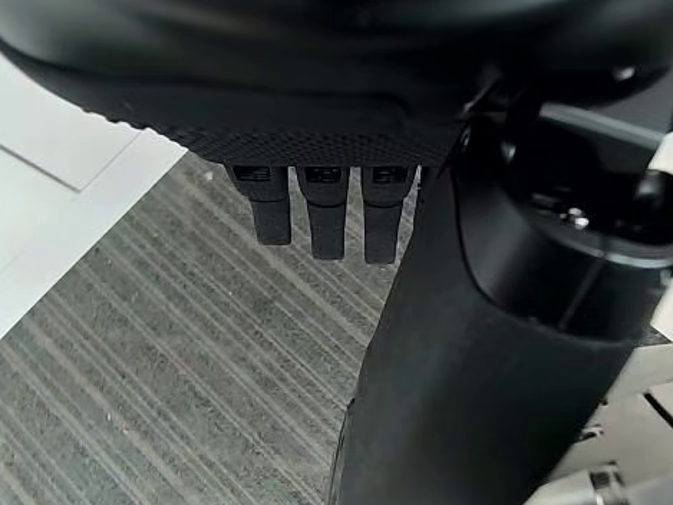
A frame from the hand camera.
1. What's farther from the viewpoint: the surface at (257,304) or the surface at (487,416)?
the surface at (257,304)
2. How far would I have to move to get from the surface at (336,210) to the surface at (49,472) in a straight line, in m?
0.643m
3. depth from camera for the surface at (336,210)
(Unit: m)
0.150m
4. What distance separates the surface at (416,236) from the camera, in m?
0.066m
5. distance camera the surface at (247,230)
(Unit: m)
0.607m
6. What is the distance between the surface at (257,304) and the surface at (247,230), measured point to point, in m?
0.104m
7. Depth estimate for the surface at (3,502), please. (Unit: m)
0.589m
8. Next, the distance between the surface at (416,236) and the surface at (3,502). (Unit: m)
0.755m
